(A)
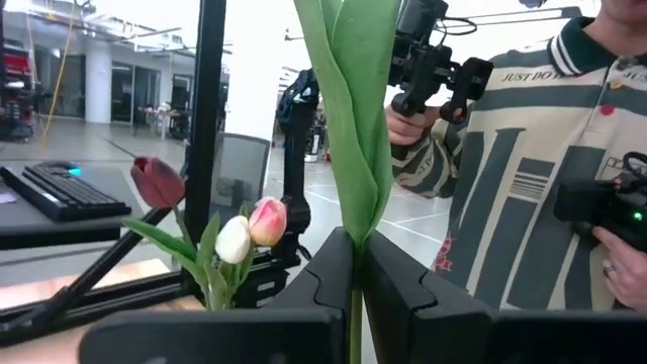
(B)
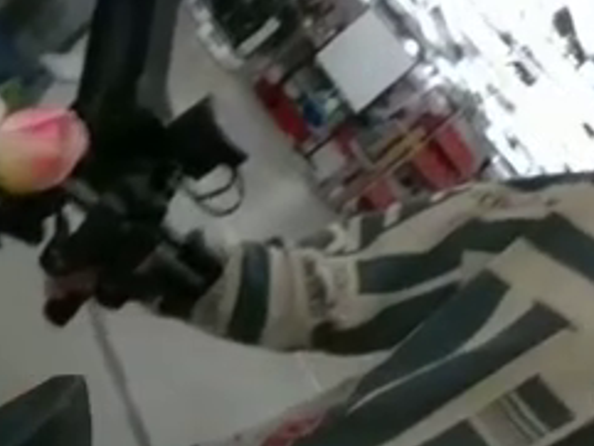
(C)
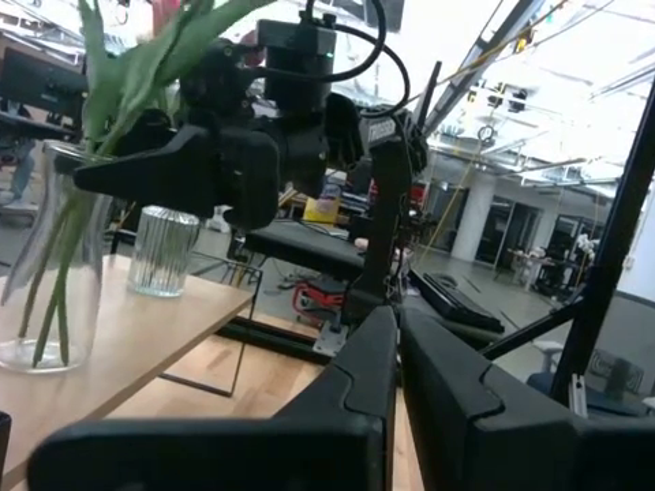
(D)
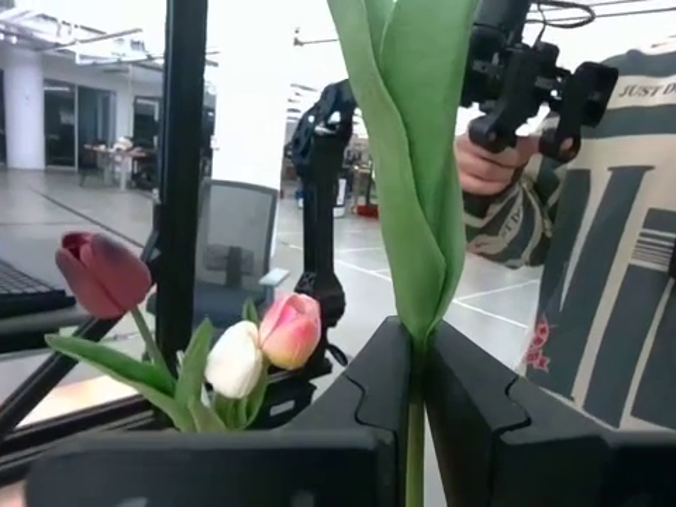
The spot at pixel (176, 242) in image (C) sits 50 cm from the camera.
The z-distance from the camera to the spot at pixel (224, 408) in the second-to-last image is 58 cm.
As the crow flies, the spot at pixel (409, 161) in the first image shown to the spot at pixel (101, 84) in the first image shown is 523 cm.
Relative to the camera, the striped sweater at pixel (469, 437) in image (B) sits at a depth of 66 cm.
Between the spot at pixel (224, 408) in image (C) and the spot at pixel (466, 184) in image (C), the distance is 403 cm.
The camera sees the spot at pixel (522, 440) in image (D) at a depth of 5 cm.
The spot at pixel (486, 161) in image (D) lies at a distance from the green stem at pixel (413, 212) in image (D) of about 42 cm.
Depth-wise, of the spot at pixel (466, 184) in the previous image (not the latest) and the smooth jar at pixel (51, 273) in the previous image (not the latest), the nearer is the smooth jar at pixel (51, 273) in the previous image (not the latest).
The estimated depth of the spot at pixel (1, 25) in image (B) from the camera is 253 cm.
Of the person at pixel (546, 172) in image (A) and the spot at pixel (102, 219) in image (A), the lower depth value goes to the person at pixel (546, 172) in image (A).
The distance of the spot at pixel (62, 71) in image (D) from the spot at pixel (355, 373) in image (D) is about 543 cm.
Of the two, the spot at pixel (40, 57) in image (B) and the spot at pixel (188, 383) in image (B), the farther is the spot at pixel (188, 383) in image (B).
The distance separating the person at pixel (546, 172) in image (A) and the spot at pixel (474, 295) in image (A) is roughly 25 cm.
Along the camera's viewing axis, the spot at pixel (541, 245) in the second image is 73 cm out.
